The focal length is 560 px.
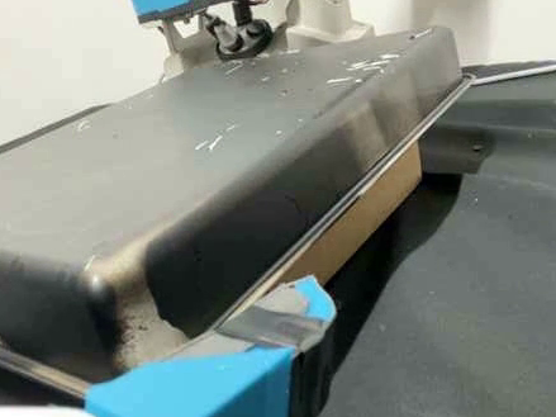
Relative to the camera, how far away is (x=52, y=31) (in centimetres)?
119.7

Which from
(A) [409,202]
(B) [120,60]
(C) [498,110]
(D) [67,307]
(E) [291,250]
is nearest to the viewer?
(D) [67,307]

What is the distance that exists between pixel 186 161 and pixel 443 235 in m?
0.190

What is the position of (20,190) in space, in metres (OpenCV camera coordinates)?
(-0.142, -0.010, 0.305)

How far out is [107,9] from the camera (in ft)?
3.727

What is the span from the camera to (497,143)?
0.505 meters

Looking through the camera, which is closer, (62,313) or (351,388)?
(62,313)

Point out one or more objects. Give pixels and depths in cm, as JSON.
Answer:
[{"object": "tray", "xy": [160, 193], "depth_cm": 24.5}]

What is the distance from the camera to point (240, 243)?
23.9 centimetres

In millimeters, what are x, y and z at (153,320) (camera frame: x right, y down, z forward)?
(-45, 40, 199)

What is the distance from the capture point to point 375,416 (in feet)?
0.839

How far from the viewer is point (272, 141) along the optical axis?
0.281 meters

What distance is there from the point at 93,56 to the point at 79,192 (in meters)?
1.028

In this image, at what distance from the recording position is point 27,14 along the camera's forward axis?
1158 millimetres

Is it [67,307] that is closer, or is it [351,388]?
[67,307]

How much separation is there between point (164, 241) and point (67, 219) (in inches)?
2.40

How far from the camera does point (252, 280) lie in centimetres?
24.4
